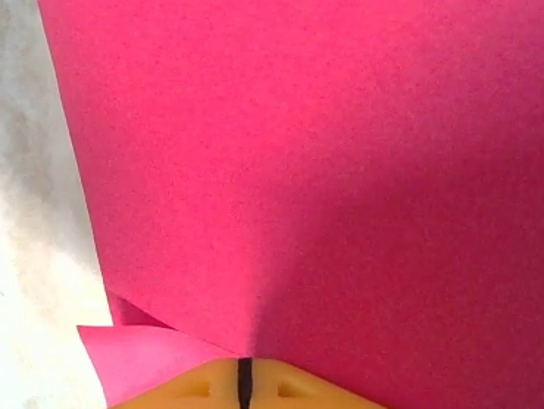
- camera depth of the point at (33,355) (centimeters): 18.4
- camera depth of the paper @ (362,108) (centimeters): 7.0
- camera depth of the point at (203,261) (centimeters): 10.0
